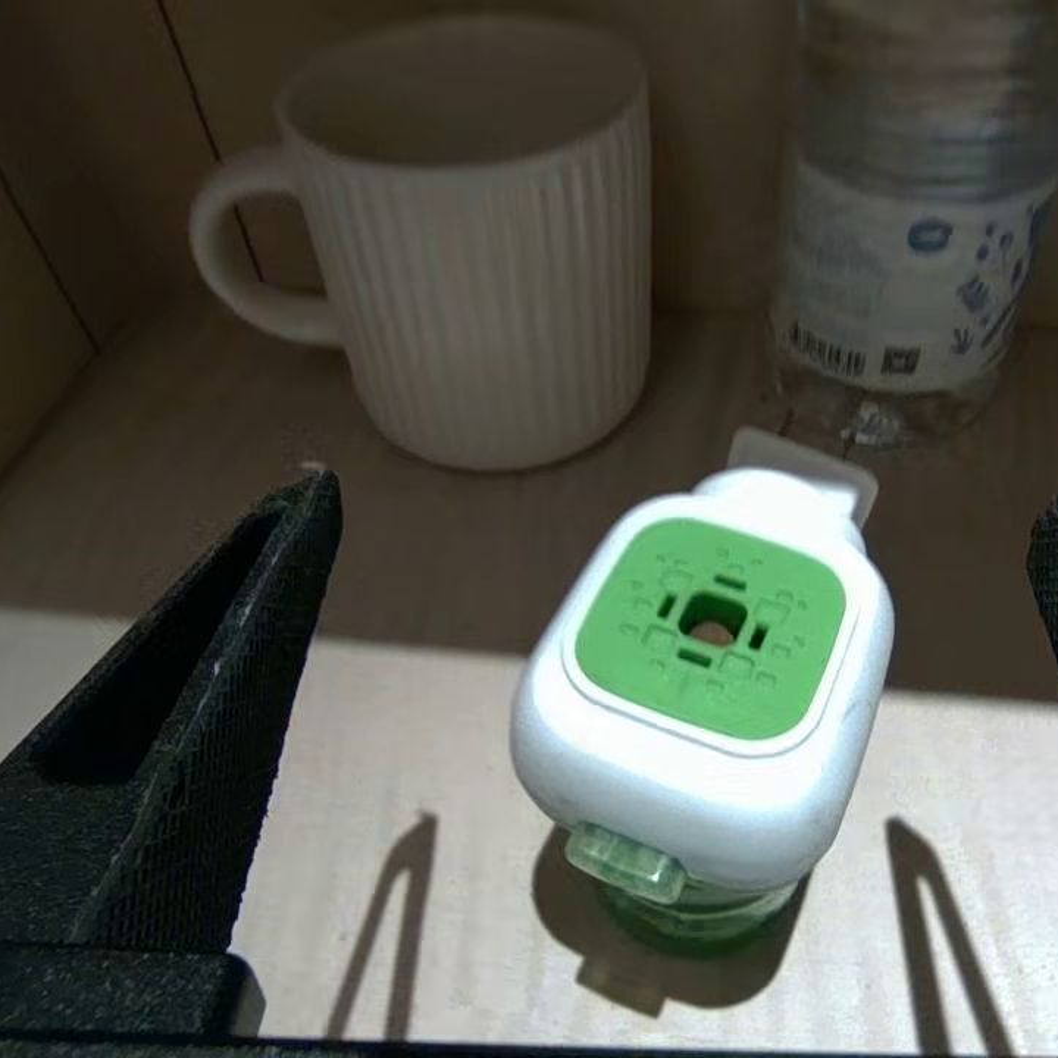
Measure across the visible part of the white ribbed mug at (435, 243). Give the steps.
True span ≈ 12.7 cm
Endpoints: (190, 243), (651, 243)
Span in the image = 651 − 190 = 461 px
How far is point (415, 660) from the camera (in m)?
0.233
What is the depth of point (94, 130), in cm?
30.3
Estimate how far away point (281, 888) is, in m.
0.197
